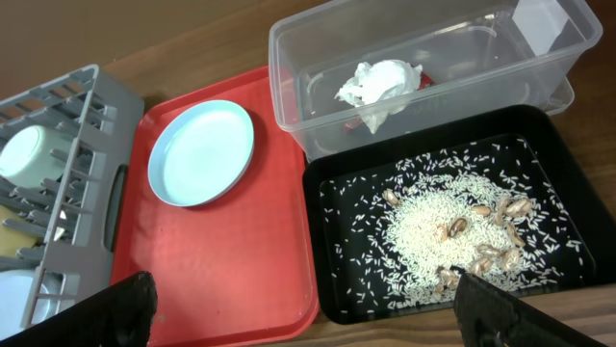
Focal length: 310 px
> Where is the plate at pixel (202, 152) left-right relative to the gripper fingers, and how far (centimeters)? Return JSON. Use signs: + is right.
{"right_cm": -16.5}
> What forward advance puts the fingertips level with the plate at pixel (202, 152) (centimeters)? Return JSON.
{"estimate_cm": 39.1}
